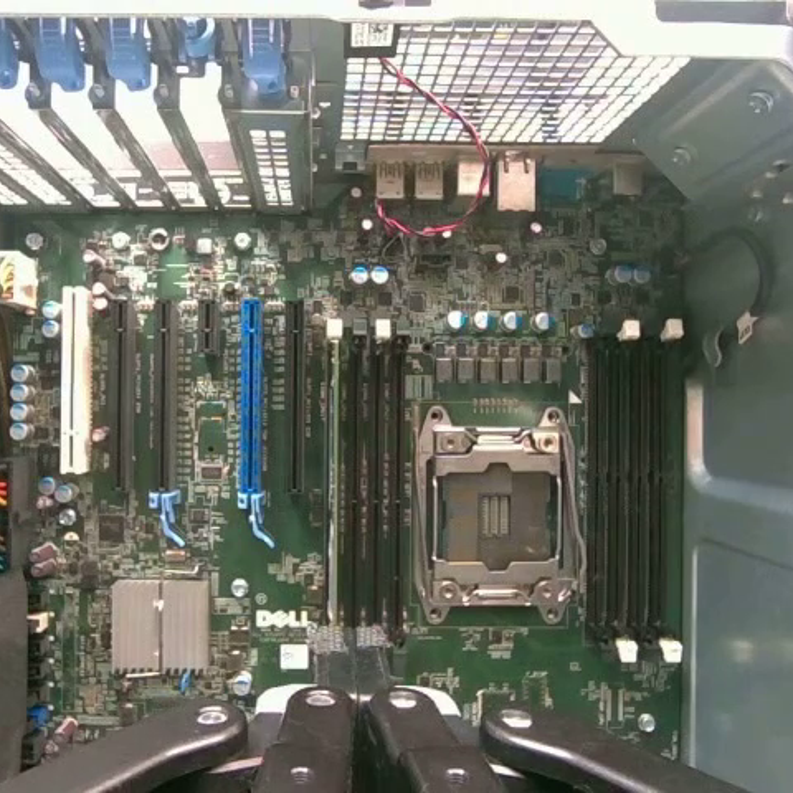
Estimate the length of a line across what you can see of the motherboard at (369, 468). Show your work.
Actual span ≈ 30.9 cm
Edge pixels: (40, 471), (679, 467)
Apparent span = sqrt((679 - 40)^2 + (471 - 467)^2) = 639 px
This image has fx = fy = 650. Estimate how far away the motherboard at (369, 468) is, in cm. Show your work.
Distance = focal length * actual span / apparent span = 650 * 30.9 / 639 = 31.4 cm
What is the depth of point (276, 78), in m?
0.20
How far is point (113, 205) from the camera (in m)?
0.31
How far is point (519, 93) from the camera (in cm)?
23.5
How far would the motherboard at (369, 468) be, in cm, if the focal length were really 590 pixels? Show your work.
Distance = focal length * actual span / apparent span = 590 * 30.9 / 639 = 28.5 cm
